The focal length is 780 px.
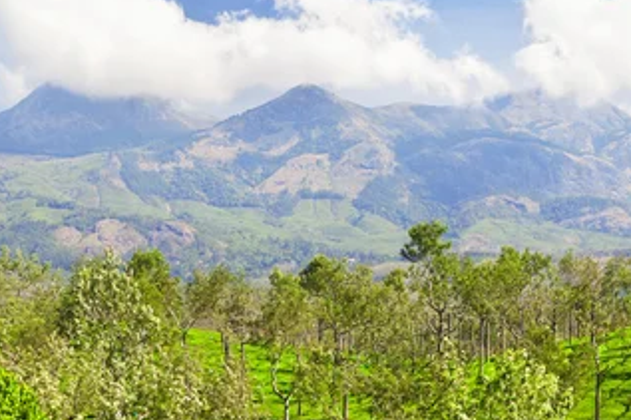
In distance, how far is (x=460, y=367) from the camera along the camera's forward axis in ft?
208

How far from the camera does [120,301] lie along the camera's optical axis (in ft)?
189

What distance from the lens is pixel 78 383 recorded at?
54.8 metres

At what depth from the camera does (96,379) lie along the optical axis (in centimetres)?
4938

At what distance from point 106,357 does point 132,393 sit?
5185mm

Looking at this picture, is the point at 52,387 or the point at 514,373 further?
the point at 52,387

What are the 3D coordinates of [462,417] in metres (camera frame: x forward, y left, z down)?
(56.38, -10.89, 15.35)

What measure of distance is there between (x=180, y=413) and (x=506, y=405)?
963 inches

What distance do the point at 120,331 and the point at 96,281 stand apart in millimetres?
4390

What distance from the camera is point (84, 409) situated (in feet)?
183

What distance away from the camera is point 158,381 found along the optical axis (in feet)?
166

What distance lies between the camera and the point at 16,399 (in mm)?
72548

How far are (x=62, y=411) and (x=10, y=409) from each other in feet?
47.6

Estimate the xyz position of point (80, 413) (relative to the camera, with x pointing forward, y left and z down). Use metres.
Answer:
(53.28, 15.86, 13.85)

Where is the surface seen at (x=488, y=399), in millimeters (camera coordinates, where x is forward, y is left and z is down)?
(58698, -13336, 14608)

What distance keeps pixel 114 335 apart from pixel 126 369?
6.77 metres

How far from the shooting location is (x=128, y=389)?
4997cm

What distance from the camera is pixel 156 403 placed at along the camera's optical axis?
5051 centimetres

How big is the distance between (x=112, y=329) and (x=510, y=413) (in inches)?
1186
